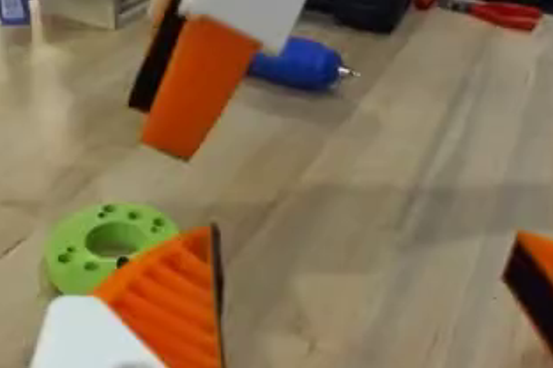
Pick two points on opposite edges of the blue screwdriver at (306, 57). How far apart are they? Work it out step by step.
Physical span ≈ 4.7 cm
Endpoints: (299, 87), (311, 41)
Span in pixels = √((311 − 299)² + (87 − 41)²) = 48 px
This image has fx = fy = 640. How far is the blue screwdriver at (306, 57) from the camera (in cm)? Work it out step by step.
Distance from the camera = focal length × physical span / span in pixels = 640 × 4.7 / 48 = 62.7 cm
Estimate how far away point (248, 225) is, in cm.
47.3
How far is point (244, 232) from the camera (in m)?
0.465
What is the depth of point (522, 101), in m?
0.658
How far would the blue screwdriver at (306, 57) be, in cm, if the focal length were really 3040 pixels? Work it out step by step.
Distance from the camera = focal length × physical span / span in pixels = 3040 × 4.7 / 48 = 297.7 cm
